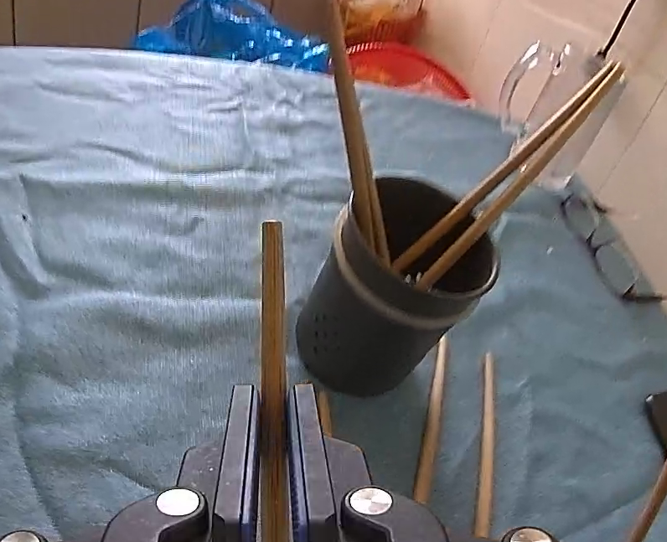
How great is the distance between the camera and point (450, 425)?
0.29m

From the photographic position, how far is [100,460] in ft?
0.70

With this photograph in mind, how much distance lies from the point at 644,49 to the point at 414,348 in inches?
25.17

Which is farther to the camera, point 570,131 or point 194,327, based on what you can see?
point 194,327

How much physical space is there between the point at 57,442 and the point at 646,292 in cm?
53.0

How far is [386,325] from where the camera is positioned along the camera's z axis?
0.24 meters

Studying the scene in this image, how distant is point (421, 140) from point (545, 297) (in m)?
0.21

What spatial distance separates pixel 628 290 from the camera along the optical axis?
1.458 ft

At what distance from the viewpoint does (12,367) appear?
22.7 cm

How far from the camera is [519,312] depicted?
1.252 ft

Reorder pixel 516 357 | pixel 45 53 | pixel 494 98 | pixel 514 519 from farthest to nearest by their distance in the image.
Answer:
pixel 494 98, pixel 45 53, pixel 516 357, pixel 514 519

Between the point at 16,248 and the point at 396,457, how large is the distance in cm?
25.8

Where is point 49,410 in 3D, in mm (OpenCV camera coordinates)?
(-139, 70, 220)

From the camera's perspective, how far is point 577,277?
1.447 ft

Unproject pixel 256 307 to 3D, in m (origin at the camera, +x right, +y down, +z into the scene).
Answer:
(-0.046, 0.022, 0.307)

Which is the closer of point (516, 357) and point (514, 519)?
point (514, 519)

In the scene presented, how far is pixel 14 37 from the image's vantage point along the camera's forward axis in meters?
1.14

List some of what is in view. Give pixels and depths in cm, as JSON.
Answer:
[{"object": "dark grey utensil holder", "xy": [391, 315], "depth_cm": 23.1}, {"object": "wooden chopstick", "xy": [273, 296], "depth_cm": 13.9}, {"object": "towel", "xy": [69, 252], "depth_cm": 28.8}]
